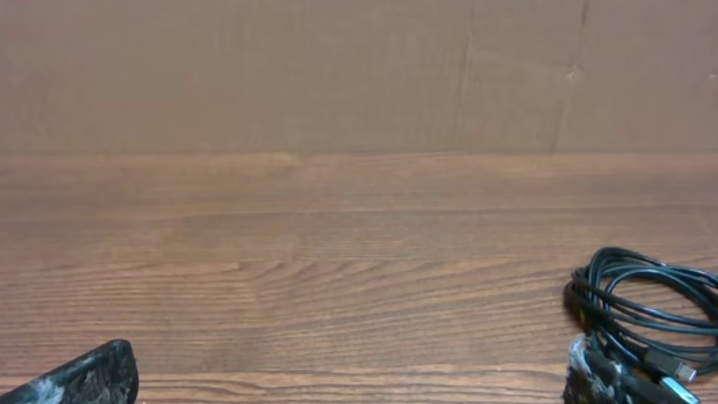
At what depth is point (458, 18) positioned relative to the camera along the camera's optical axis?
1.800 feet

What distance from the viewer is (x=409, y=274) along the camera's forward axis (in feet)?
1.272

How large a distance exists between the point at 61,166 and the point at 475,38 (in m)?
0.561

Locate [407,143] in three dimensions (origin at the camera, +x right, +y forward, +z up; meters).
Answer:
(0.068, 0.625, 0.082)

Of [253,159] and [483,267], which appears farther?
[253,159]

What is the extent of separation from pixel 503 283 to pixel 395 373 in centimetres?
13.7

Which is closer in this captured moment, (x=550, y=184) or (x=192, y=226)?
(x=192, y=226)

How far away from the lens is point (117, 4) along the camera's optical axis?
527 millimetres

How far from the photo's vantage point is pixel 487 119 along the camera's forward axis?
613 millimetres

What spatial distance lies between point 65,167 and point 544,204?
23.54 inches

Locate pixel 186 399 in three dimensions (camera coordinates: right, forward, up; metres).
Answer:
(-0.110, 0.277, -0.126)

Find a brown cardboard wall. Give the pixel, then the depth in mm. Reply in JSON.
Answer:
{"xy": [356, 55], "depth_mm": 566}

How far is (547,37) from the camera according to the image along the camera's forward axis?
56.3 cm

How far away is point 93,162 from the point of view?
589mm

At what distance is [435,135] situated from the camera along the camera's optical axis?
0.621 meters

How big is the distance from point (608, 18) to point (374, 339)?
19.88 inches

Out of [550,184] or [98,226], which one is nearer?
[98,226]

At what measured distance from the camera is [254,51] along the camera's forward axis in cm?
55.8
